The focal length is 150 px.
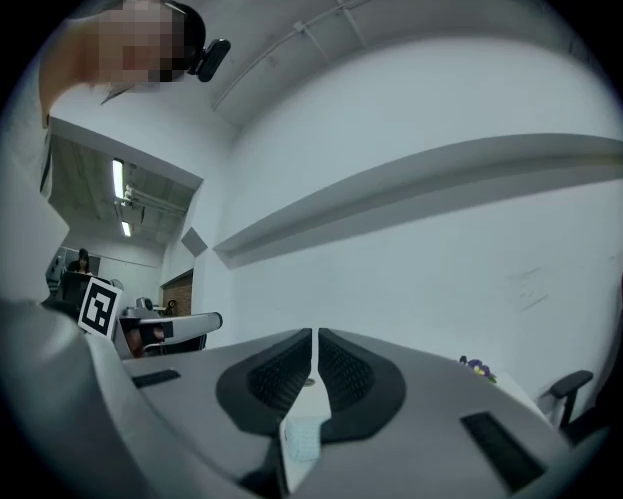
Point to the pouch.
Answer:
(300, 440)

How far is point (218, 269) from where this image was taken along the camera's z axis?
106.9 cm

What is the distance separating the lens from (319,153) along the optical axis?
600 millimetres

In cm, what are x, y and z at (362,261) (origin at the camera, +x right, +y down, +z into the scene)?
(19.8, 4.6, 56.6)

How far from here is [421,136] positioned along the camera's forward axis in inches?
14.21

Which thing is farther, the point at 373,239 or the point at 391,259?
the point at 373,239

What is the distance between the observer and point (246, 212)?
83.7 centimetres

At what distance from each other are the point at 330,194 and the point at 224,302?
107.0 cm

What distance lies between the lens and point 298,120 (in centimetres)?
79.7

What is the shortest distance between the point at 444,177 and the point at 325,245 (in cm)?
56.9

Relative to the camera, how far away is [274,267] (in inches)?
32.82

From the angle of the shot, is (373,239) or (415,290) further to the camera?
(373,239)

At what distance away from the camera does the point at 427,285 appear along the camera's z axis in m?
0.418

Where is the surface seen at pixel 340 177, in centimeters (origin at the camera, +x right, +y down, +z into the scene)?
(10.3, -25.8, 50.7)

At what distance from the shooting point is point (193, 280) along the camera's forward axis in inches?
46.03

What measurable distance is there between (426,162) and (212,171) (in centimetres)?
170.0

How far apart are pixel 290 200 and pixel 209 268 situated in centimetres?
86.4

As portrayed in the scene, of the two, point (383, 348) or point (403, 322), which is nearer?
point (383, 348)
